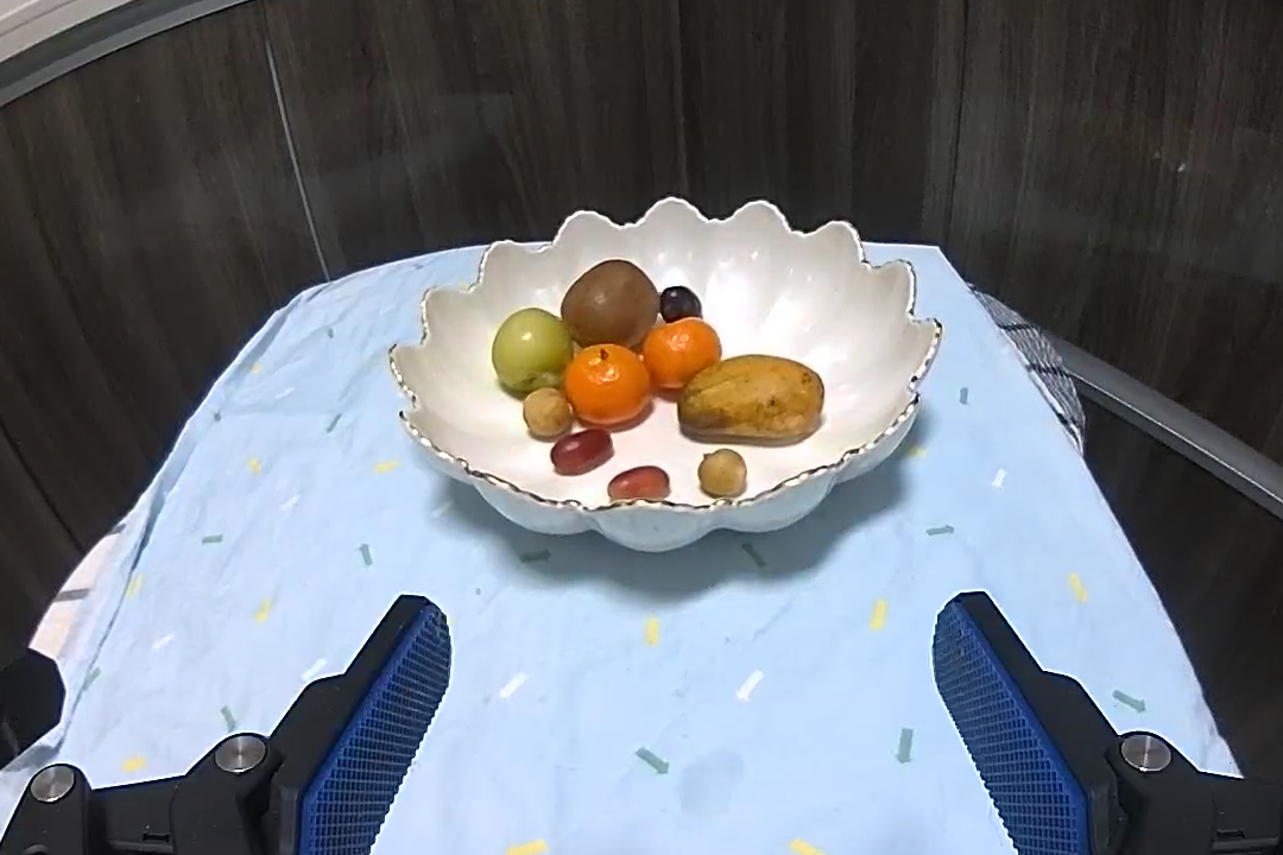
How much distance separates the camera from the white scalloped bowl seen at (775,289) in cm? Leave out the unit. 45.8
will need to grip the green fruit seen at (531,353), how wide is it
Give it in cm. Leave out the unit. 4.4
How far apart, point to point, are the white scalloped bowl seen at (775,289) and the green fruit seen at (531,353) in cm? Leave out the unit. 16.0
